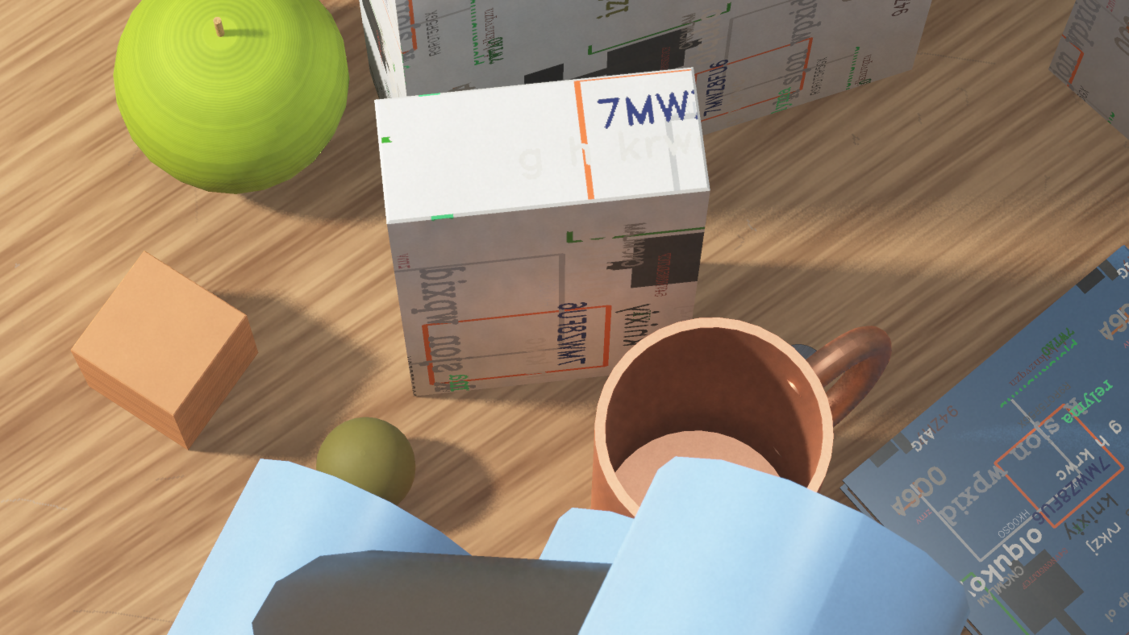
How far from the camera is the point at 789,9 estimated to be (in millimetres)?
938

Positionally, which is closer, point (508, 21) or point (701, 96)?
point (508, 21)

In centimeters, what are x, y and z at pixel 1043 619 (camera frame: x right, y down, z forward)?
(15.3, 9.6, 95.6)

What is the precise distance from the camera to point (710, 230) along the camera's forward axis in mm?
1008

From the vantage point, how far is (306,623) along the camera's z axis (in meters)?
0.774

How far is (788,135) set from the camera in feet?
3.342

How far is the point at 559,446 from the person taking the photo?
984mm

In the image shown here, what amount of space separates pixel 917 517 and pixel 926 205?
0.112m

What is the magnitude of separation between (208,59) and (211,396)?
0.360 ft

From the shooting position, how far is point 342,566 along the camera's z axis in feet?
2.582

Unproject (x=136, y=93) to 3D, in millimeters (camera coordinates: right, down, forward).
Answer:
(-137, -72, 961)

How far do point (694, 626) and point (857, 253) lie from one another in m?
0.407

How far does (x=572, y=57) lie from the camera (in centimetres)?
91.6

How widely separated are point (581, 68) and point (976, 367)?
0.174m

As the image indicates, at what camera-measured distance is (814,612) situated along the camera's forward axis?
612mm

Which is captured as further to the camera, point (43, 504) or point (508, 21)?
point (43, 504)

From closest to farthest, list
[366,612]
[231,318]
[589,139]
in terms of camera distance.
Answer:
[366,612], [589,139], [231,318]
